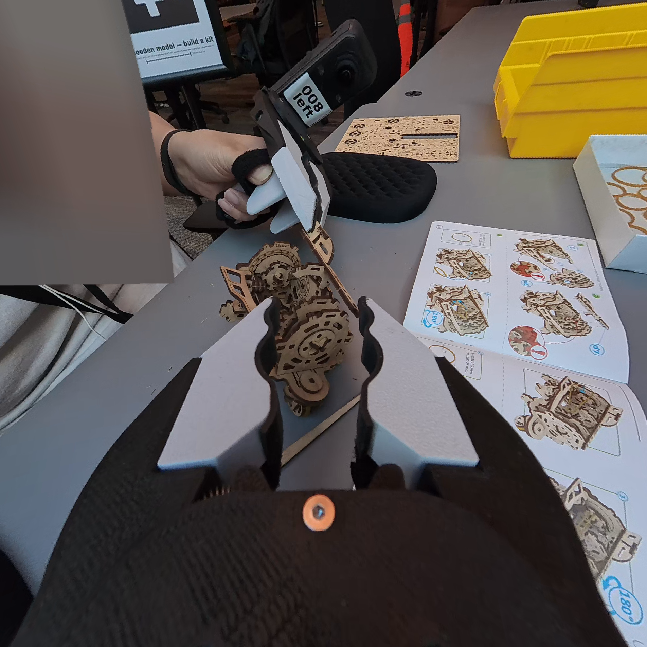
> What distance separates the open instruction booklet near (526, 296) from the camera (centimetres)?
21.3
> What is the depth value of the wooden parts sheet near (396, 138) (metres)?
0.432
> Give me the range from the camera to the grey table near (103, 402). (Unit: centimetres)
21.2
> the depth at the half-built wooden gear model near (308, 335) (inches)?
5.7
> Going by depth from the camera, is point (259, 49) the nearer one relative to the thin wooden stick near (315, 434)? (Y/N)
N
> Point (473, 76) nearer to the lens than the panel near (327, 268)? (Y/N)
N
